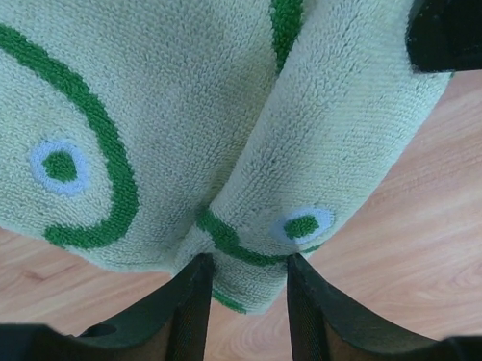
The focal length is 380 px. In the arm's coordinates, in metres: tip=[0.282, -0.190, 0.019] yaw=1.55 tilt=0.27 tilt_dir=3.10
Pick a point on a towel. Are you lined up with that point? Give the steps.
Towel: pixel (143, 124)
Spot straight below the gripper: (248, 263)
Gap right in the image ≈ -0.032 m
Gap up in the image ≈ 0.058 m
Image right, in the arm's axes = (cos(yaw), sin(yaw)) = (cos(1.55), sin(1.55)) = (0.021, 1.000)
Image up, in the arm's axes = (-sin(yaw), cos(yaw)) = (-1.000, 0.021)
Move = gap right · image right + gap up · image up = -0.032 · (0.021, 1.000) + 0.058 · (-1.000, 0.021) = (-0.059, -0.031) m
Goal = tip + move = (0.282, -0.190) + (-0.059, -0.031) = (0.223, -0.221) m
Length of the move = √((-0.059)² + (-0.031)²) = 0.067 m
Lined up (within 0.02 m)? 0.067 ≥ 0.02, so no
